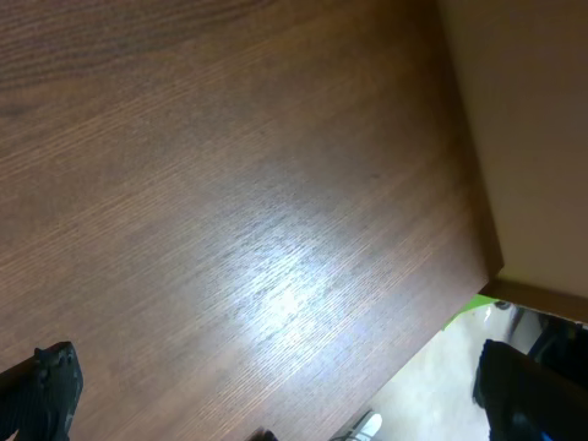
Of the pair the point at (354,102) and the point at (500,181), the one farther out is the point at (500,181).
Ranking the point at (522,158) and the point at (505,250) by depth, the farther comes out as the point at (505,250).
Relative to the camera, the point at (446,303) sits at a depth of 46 centimetres.
Of the two, the point at (350,217) and the point at (255,202), the one nearest the camera is the point at (255,202).
The distance from the point at (350,217) to the point at (255,202) is 10 centimetres.
A string stretched from the point at (522,158) to the point at (500,181) would measure 4 centimetres.
